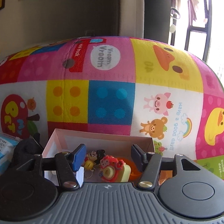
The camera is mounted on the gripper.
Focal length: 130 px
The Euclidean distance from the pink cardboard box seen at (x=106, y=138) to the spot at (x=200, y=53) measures 273 cm.
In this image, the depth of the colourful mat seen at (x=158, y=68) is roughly 28 cm.
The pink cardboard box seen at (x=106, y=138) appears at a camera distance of 24 cm.
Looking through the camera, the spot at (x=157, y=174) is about 7 cm away.
